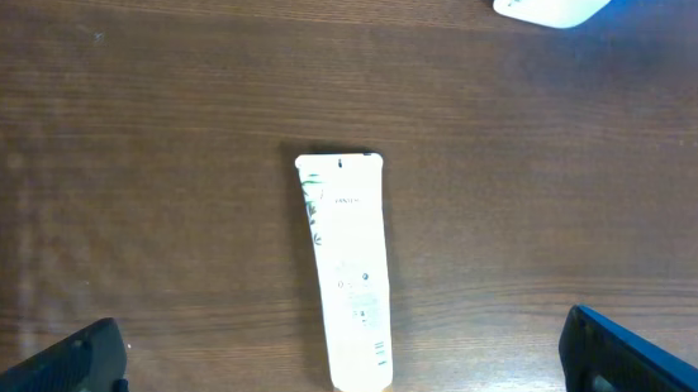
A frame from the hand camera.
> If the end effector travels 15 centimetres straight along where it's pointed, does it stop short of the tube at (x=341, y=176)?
Yes.
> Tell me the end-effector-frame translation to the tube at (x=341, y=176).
Right: 0.7 centimetres; down: 6.5 centimetres; forward: 24.1 centimetres.
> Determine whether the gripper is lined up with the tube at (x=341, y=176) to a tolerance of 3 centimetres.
No.
